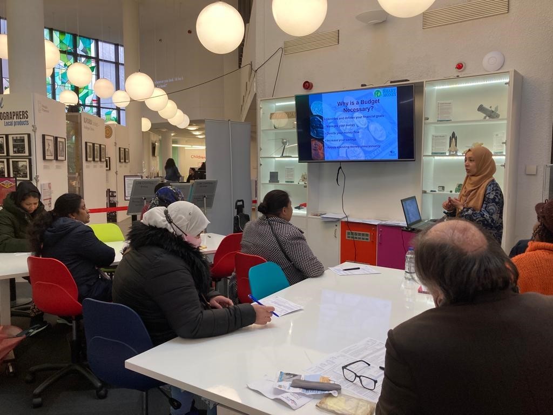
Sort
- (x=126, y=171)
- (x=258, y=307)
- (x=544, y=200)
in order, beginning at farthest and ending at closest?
1. (x=126, y=171)
2. (x=544, y=200)
3. (x=258, y=307)

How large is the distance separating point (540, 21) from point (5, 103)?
662cm

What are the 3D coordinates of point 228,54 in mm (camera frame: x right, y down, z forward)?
(-1482, -4679, 13031)

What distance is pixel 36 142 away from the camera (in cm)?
580

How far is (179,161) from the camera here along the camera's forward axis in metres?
22.5

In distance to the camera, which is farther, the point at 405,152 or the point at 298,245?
the point at 405,152

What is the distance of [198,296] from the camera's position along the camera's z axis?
6.39 ft

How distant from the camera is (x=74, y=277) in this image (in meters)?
3.04

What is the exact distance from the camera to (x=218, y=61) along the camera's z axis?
13.7m

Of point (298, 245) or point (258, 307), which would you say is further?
point (298, 245)

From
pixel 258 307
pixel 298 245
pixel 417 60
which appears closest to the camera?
pixel 258 307

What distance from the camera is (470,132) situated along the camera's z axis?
474 centimetres

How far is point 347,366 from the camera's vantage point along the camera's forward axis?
1.62 m

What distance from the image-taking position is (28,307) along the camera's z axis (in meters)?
4.55

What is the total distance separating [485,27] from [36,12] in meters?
5.96

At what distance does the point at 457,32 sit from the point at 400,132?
4.18 feet

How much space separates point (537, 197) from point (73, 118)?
7.75 m

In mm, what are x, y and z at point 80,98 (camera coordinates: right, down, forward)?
(-6991, -3876, 15133)

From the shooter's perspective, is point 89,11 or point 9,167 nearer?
point 9,167

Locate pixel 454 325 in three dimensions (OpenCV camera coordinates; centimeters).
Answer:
(43, 28, 103)

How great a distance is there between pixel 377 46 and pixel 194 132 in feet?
41.5

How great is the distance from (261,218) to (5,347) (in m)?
2.04

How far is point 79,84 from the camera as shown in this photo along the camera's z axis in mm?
6918
